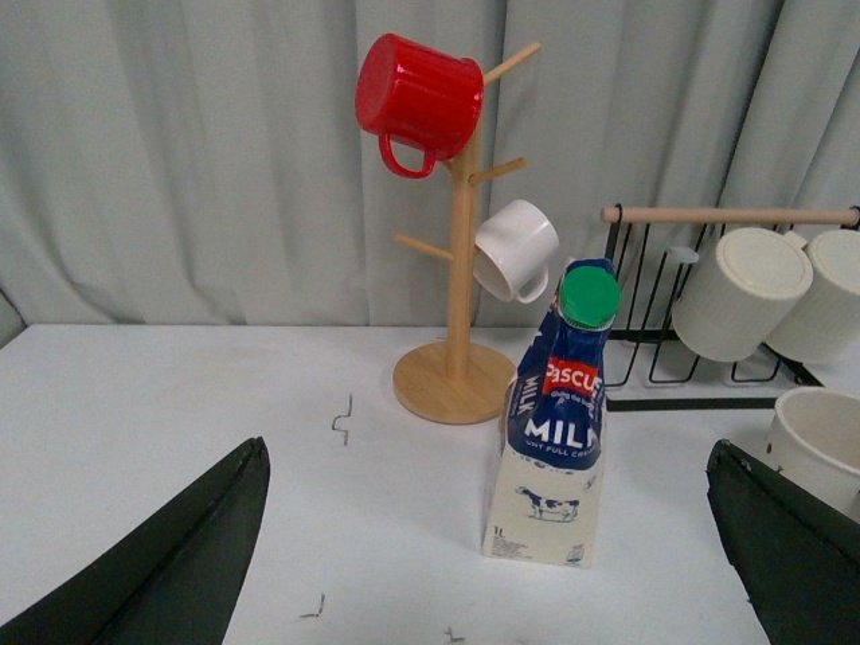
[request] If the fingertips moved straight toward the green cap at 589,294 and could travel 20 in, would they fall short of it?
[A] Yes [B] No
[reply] B
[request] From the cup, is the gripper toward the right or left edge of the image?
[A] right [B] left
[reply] B
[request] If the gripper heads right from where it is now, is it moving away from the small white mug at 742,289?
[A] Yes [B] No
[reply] B
